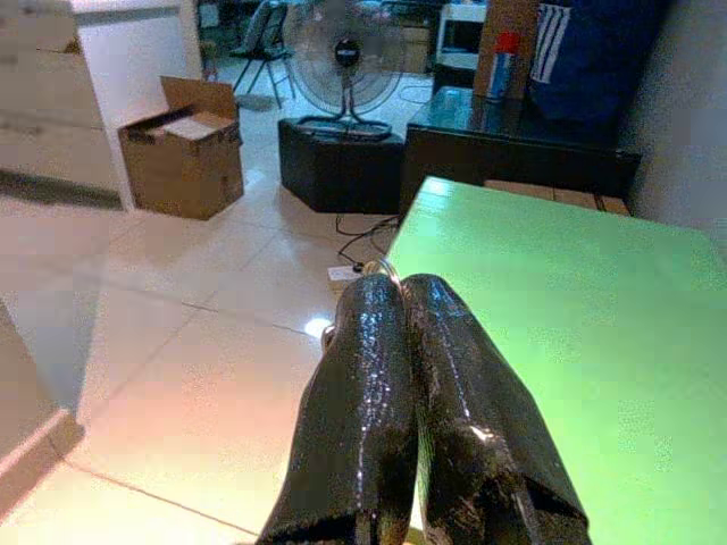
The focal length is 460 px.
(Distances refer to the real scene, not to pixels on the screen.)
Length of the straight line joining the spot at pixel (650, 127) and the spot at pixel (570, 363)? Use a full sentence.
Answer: The distance from the spot at pixel (650, 127) to the spot at pixel (570, 363) is 74.2 cm.
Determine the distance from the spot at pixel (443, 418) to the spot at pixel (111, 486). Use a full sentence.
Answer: The actual distance between the spot at pixel (443, 418) and the spot at pixel (111, 486) is close to 97.1 cm.
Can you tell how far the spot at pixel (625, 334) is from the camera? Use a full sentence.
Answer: The z-distance from the camera to the spot at pixel (625, 334) is 46.3 cm.
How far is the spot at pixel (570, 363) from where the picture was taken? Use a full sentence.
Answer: The camera sees the spot at pixel (570, 363) at a depth of 42.3 cm.
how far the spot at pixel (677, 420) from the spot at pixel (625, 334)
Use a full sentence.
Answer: As the crow flies, the spot at pixel (677, 420) to the spot at pixel (625, 334) is 10.5 cm.
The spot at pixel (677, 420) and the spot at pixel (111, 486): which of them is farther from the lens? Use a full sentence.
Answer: Comparing the spot at pixel (677, 420) with the spot at pixel (111, 486), the object at greater depth is the spot at pixel (111, 486).
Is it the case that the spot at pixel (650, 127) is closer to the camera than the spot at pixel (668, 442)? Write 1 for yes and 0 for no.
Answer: 0
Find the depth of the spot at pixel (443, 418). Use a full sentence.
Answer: From the lens, the spot at pixel (443, 418) is about 6.1 cm away.
